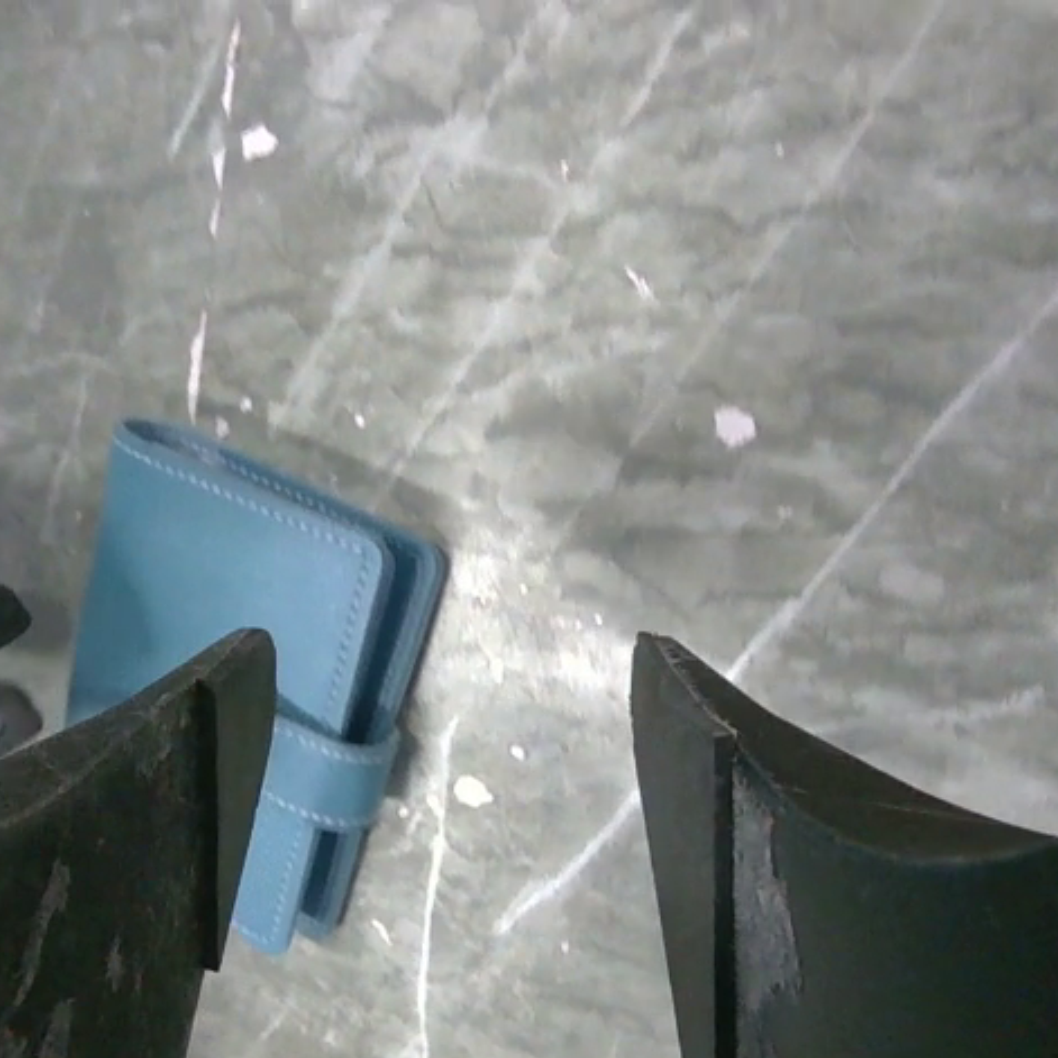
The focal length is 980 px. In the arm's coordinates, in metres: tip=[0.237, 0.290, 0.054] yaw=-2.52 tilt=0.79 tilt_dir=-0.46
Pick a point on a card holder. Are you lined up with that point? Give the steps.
Card holder: pixel (236, 549)
Spot straight below the gripper: (563, 589)
Gap right in the picture ≈ -0.065 m
Gap up in the picture ≈ 0.006 m
Picture right, in the arm's axes = (cos(yaw), sin(yaw)) = (cos(-2.52), sin(-2.52)) = (-0.813, -0.582)
Picture up, in the arm's axes = (-sin(yaw), cos(yaw)) = (0.582, -0.813)
Move = gap right × picture right + gap up × picture up = -0.065 × (-0.813, -0.582) + 0.006 × (0.582, -0.813) = (0.056, 0.033) m
New position = tip + move = (0.237, 0.290) + (0.056, 0.033) = (0.293, 0.323) m
Distance to move = √(0.056² + 0.033²) = 0.065 m
Lined up (within 0.02 m)? 0.065 ≥ 0.02, so no
